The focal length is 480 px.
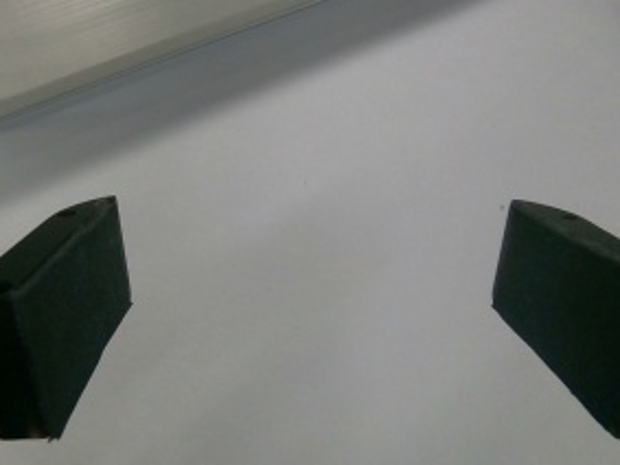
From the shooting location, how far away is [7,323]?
0.07 meters

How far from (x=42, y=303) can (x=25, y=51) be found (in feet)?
0.69

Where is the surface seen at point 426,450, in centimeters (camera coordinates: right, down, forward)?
(4.4, 8.4, 18.4)

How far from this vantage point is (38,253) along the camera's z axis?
0.247 feet

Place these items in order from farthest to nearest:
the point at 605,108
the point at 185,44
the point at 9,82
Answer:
the point at 605,108 → the point at 185,44 → the point at 9,82

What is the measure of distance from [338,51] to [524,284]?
0.713 ft

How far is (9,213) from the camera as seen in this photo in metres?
0.20

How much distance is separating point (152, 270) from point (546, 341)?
0.15m

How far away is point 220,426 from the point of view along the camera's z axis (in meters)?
0.17

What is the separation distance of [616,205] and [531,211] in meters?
0.20

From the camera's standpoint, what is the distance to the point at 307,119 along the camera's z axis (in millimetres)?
253

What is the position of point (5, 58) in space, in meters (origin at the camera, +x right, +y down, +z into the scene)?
(-0.150, -0.086, 0.222)

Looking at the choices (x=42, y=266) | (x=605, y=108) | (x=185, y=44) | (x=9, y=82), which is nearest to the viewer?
(x=42, y=266)

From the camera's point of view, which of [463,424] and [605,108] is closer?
[463,424]

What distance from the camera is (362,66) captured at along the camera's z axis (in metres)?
0.28

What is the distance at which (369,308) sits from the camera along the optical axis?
208 millimetres

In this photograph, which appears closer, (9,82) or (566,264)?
(566,264)

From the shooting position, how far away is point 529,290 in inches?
3.83

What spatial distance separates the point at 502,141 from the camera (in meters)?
0.27

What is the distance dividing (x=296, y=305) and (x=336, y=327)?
0.062 feet

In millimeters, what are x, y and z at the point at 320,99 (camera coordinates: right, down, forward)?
(5, -72, 261)

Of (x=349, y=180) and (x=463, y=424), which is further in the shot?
(x=349, y=180)

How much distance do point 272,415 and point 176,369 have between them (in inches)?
1.62
